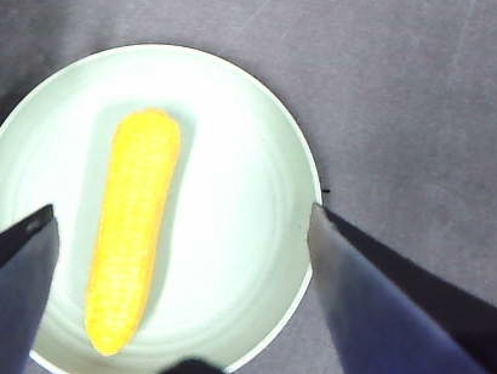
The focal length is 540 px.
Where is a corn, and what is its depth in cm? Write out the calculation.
Position in the image: (146, 143)
Opposite edges: (109, 354), (152, 108)
Span in pixels = √((152 - 109)² + (354 - 108)²) = 250 px
Real span ≈ 13.6 cm
Depth = focal length × real span / span in pixels = 540 × 13.6 / 250 = 29.4 cm
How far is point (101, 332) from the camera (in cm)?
28.4
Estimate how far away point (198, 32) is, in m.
0.385
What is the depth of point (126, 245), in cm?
29.3
